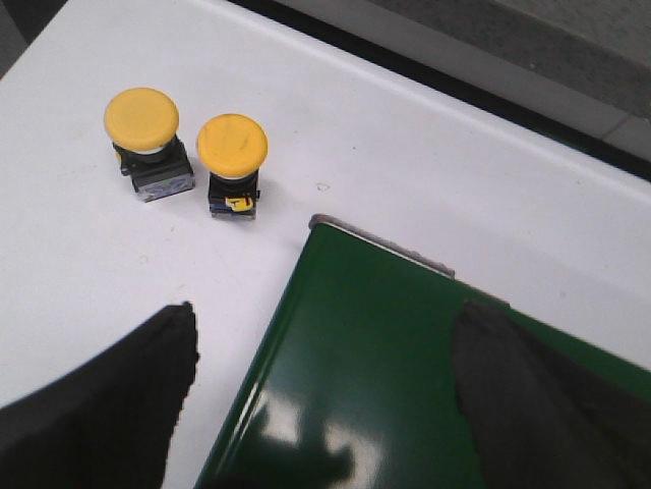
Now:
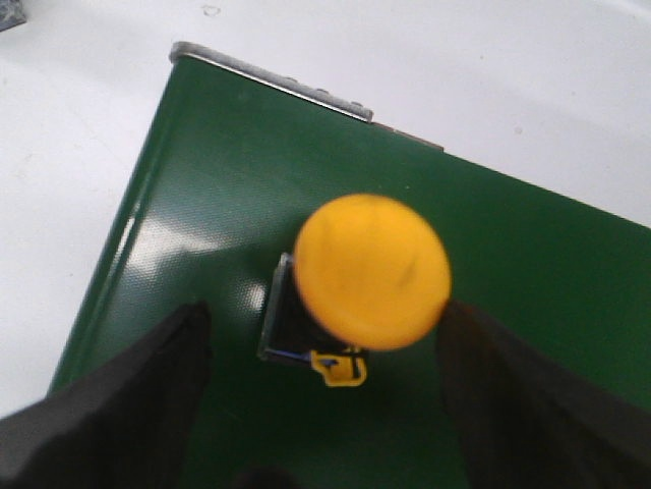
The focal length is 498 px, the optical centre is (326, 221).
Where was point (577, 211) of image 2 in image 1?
[619, 363]
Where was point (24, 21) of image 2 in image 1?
[192, 188]
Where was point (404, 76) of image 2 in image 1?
[468, 244]
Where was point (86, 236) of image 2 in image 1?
[215, 353]
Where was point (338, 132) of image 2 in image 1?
[429, 285]
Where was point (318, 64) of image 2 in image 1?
[401, 230]
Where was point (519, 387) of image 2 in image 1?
on the gripper
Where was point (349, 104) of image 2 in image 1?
[438, 264]
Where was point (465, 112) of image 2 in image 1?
[518, 275]
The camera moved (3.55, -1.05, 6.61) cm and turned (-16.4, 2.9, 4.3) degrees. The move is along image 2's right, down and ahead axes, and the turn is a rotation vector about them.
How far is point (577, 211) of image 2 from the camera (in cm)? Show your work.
Match in image 1: (619, 363)
Lens distortion: small
Without the rotation = (619, 363) rotated by (16.4, -2.9, -4.3) degrees = (581, 195)
Disparity in y = 195 - 211 = -16 px
Pixels from centre = 195 - 221 = -26 px
Depth = (focal length × move down - pixels from centre × move ahead) / disparity = (498 × (-1.05) - (-26) × 6.61) / (-16) = (-522.9 - (-171.86)) / (-16) = -351.04 / (-16) = 21.9 cm
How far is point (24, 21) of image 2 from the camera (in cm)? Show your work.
Match in image 1: (192, 188)
Lens distortion: small
Without the rotation = (192, 188) rotated by (16.4, -2.9, -4.3) degrees = (147, 49)
Disparity in x = 147 - 24 = 123 px
Pixels from centre = 147 - 326 = -179 px
Depth = (focal length × move right - pixels from centre × move ahead) / disparity = (498 × 3.55 - (-179) × 6.61) / 123 = (1767.9 - (-1183.19)) / 123 = 2951.09 / 123 = 24.0 cm
